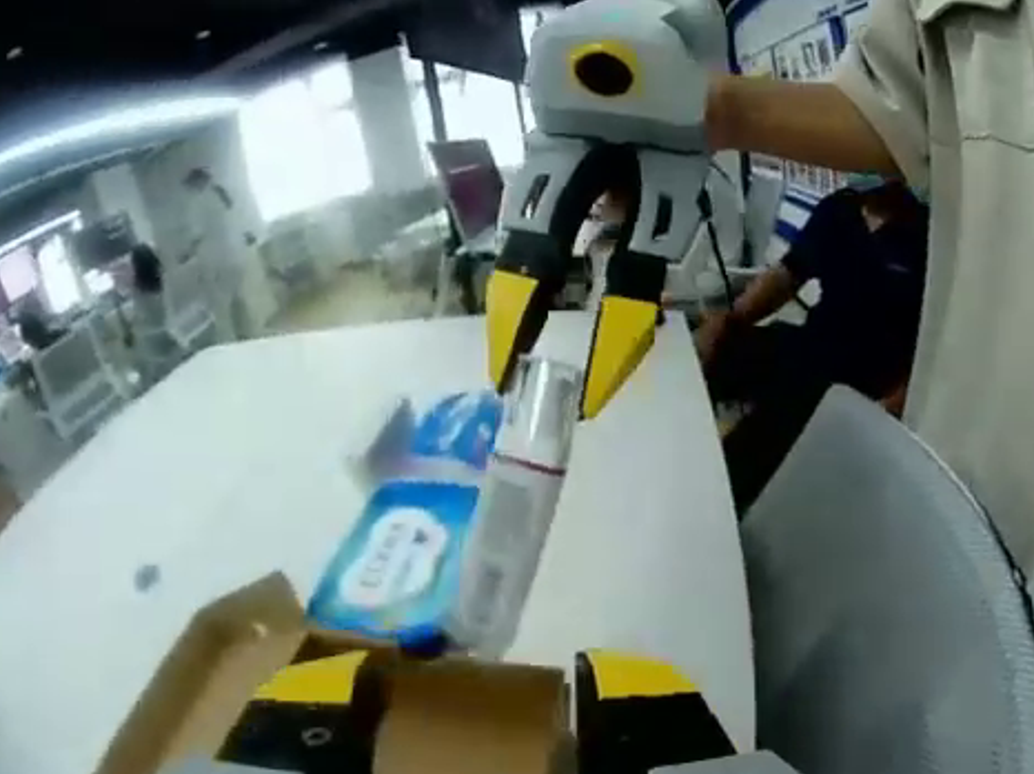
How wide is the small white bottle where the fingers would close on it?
About 27 millimetres.
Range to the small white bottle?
About 170 millimetres.
